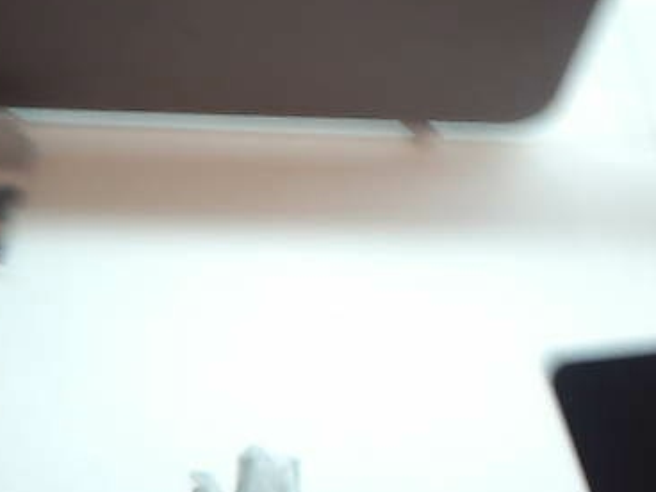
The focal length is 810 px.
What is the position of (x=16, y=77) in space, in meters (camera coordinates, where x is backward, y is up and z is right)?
(-0.606, 0.128, -0.237)

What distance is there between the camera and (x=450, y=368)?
22.28 inches

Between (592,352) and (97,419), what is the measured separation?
1.122 feet

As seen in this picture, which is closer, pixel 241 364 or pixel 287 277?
pixel 241 364

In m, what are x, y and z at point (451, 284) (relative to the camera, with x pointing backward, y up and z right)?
(-0.607, -0.028, 0.092)

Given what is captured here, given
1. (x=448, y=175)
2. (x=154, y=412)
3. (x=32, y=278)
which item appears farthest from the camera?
(x=448, y=175)

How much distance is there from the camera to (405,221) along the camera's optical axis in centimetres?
63.8

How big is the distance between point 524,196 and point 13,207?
405mm

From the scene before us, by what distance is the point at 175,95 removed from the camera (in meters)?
0.626

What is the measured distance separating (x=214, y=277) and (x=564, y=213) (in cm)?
28.1

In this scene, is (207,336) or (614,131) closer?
(207,336)

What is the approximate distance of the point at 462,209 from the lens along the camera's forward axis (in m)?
0.648

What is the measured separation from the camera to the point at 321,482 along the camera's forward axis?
0.514 m

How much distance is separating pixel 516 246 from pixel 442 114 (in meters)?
0.119

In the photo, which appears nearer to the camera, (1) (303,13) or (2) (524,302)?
(1) (303,13)

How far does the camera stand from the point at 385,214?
64.0cm

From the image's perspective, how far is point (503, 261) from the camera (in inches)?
24.48

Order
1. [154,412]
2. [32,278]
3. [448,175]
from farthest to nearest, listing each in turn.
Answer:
[448,175] → [32,278] → [154,412]

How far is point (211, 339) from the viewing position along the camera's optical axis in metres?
0.566

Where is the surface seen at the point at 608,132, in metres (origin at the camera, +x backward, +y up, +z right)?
(-0.708, 0.098, 0.242)

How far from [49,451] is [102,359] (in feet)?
0.228

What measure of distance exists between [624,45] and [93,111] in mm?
496

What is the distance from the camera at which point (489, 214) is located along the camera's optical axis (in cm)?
64.7
